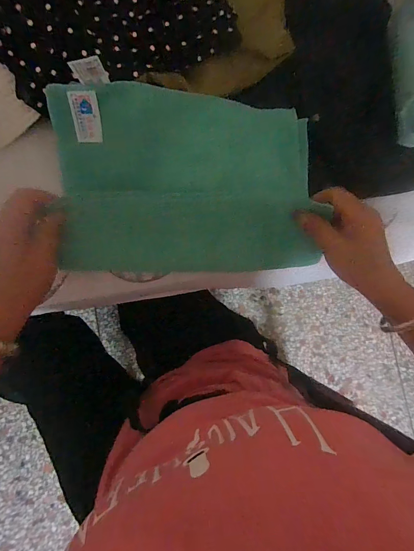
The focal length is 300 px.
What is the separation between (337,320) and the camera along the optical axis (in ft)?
3.258

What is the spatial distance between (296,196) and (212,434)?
0.297 m

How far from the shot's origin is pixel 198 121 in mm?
362

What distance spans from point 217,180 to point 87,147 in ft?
0.515

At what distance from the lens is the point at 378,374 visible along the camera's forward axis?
0.988 metres

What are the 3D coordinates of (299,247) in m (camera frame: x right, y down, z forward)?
(0.118, -0.036, 0.391)

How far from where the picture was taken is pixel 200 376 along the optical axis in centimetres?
42.4

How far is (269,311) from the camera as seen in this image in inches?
37.74

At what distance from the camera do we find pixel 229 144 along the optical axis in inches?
14.84

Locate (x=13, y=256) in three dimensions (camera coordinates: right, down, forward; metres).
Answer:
(-0.172, -0.017, 0.269)

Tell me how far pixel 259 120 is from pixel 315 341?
769 millimetres

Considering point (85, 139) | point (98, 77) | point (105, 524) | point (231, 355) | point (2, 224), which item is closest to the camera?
point (105, 524)

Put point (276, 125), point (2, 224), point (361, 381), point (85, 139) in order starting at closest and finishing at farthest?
point (2, 224)
point (85, 139)
point (276, 125)
point (361, 381)

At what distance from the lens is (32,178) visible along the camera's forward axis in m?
0.385

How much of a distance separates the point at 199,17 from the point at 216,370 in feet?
1.435

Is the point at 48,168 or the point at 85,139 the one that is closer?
the point at 85,139

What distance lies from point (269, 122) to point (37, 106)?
0.888ft

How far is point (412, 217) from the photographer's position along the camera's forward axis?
0.462m

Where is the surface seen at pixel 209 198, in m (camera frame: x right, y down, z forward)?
(0.003, -0.100, 0.395)

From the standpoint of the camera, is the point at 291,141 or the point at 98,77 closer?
the point at 98,77

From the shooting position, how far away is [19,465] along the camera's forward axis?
32.79 inches

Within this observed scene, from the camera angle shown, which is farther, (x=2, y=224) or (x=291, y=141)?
(x=291, y=141)

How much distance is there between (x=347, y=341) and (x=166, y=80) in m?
0.924
